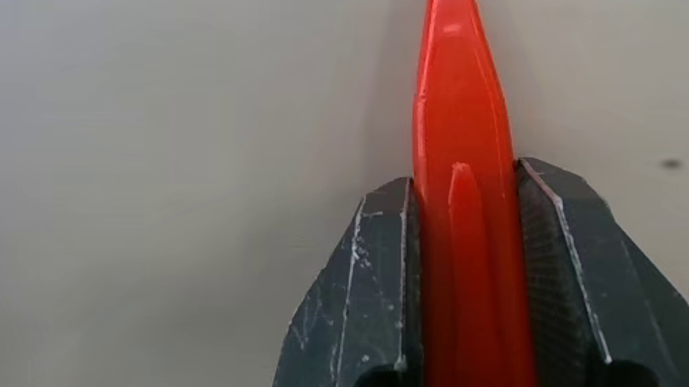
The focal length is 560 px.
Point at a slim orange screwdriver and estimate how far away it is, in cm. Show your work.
Pixel: (452, 77)
Opposite edges: (417, 195), (515, 183)
Apparent size = sqrt((515 - 417)^2 + (195 - 183)^2) = 99 px
Real size ≈ 1.6 cm
Depth = focal length * real size / apparent size = 560 * 1.6 / 99 = 9.1 cm
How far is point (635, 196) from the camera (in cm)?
10.3
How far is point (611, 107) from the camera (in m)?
0.109
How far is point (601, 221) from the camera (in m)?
0.071
